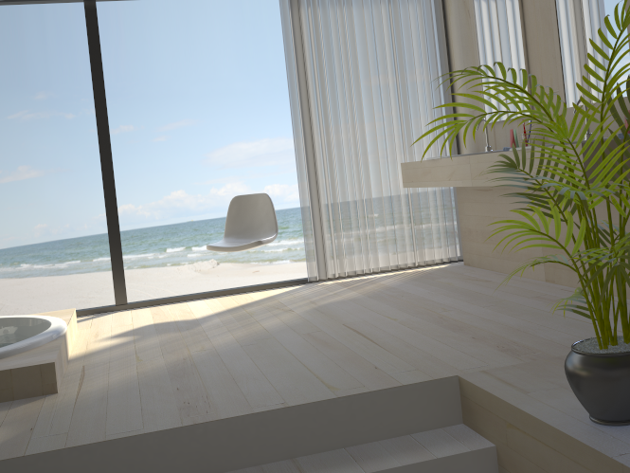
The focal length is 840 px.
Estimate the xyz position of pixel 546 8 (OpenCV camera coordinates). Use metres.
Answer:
(1.32, -1.30, 4.63)

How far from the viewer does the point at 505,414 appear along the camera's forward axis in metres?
2.63

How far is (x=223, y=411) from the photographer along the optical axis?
290cm

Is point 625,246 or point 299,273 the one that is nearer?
point 625,246

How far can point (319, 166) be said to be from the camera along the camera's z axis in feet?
19.0

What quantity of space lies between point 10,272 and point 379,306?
38.9 feet

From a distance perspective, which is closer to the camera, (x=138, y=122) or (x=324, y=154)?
(x=324, y=154)

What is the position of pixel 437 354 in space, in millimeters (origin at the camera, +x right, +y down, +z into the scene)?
(484, 467, 3335)

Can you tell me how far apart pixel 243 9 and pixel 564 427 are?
14434 mm

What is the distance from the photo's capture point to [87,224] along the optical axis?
50.9 feet

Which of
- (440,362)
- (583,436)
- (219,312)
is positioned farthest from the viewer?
(219,312)

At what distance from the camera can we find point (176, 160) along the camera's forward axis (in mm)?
15807

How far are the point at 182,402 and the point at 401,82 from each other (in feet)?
11.4

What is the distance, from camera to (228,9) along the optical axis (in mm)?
15747

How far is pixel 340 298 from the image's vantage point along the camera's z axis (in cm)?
511

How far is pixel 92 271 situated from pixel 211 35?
4.86 metres

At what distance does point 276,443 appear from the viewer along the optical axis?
9.35ft

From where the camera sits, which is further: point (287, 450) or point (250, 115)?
point (250, 115)

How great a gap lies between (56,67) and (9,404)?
506 inches

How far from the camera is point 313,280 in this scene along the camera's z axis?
5.82m

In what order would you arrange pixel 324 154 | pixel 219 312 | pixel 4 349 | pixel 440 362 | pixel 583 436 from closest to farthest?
pixel 583 436 < pixel 440 362 < pixel 4 349 < pixel 219 312 < pixel 324 154

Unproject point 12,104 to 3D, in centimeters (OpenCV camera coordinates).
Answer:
(-528, -232, 1498)

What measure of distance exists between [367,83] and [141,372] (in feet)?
9.63
